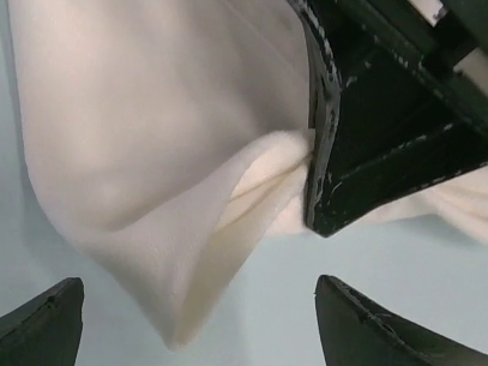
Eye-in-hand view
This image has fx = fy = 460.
- fingertip advance needed to reach the cloth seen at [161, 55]: 9.7 cm
- the cloth sideways distance from gripper: left 1.5 cm
